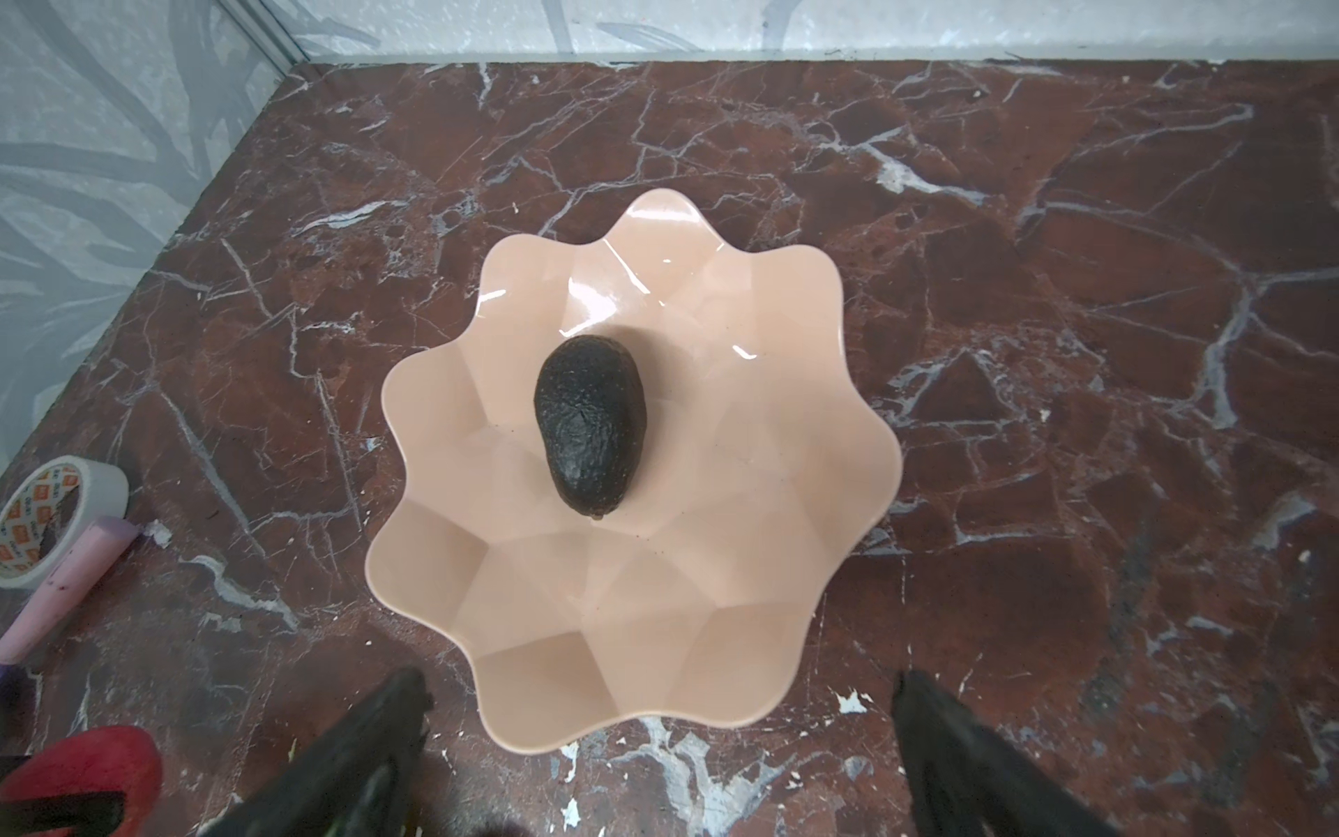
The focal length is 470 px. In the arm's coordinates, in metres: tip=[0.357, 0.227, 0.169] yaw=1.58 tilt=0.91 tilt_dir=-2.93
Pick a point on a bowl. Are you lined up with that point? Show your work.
Bowl: pixel (644, 612)
Spot straight below the gripper: (714, 667)
Error right in the image ~ -0.037 m
Error up in the image ~ 0.021 m
Image right, in the arm's axes = (cos(yaw), sin(yaw)) = (cos(1.58), sin(1.58)) = (-0.009, 1.000)
Image up, in the arm's axes = (-sin(yaw), cos(yaw)) = (-1.000, -0.009)
Move = error right * image right + error up * image up = -0.037 * (-0.009, 1.000) + 0.021 * (-1.000, -0.009) = (-0.021, -0.037) m
Target = tip + move = (0.357, 0.227) + (-0.021, -0.037) = (0.336, 0.190) m
Distance to move = sqrt((-0.021)**2 + (-0.037)**2) = 0.043 m
Lined up (within 0.02 m)? 0.043 >= 0.02, so no
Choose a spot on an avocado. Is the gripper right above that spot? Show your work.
Avocado: pixel (588, 388)
Spot straight below the gripper: (714, 667)
Error right in the image ~ -0.055 m
Error up in the image ~ 0.118 m
Image right, in the arm's axes = (cos(yaw), sin(yaw)) = (cos(1.58), sin(1.58)) = (-0.009, 1.000)
Image up, in the arm's axes = (-sin(yaw), cos(yaw)) = (-1.000, -0.009)
Move = error right * image right + error up * image up = -0.055 * (-0.009, 1.000) + 0.118 * (-1.000, -0.009) = (-0.118, -0.056) m
Target = tip + move = (0.357, 0.227) + (-0.118, -0.056) = (0.239, 0.171) m
Distance to move = sqrt((-0.118)**2 + (-0.056)**2) = 0.131 m
Lined up (within 0.02 m)? 0.131 >= 0.02, so no
